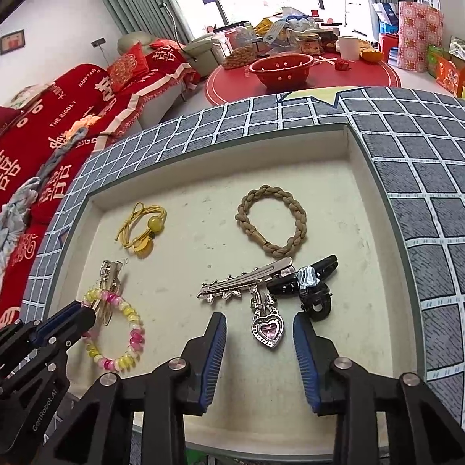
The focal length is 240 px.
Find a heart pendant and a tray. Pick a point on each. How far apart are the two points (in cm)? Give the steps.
Heart pendant: pixel (267, 328), depth ≈ 13.0 cm
Tray: pixel (259, 414), depth ≈ 11.3 cm
Gap across the image ≈ 4.9 cm
Depth gap = 13.0 − 11.3 = 1.7 cm
Distance = √(gap across the image² + depth gap²) = √(4.9² + 1.7²) = 5.2 cm
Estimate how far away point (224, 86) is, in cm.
63.7
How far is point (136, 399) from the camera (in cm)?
6.3
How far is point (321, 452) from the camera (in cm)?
7.4
